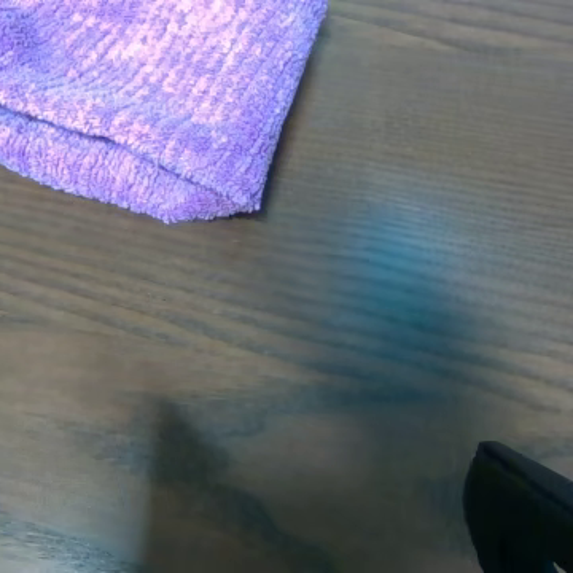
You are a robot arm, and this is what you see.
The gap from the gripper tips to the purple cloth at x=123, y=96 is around 17 centimeters.
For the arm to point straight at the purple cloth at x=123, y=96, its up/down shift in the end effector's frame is 5 centimeters up.
